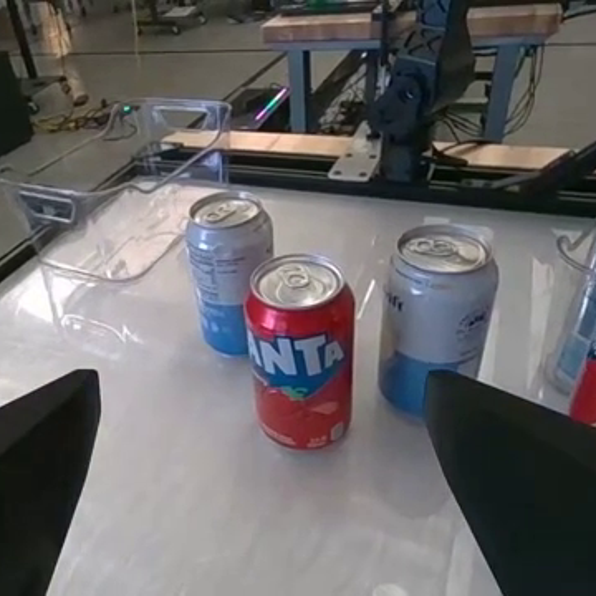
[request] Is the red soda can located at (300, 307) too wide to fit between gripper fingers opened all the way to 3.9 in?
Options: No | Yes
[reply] No
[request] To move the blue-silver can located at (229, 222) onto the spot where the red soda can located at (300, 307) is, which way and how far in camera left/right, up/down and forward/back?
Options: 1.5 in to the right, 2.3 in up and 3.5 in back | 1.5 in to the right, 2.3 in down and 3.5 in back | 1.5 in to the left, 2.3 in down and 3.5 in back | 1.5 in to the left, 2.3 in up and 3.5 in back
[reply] 1.5 in to the right, 2.3 in down and 3.5 in back
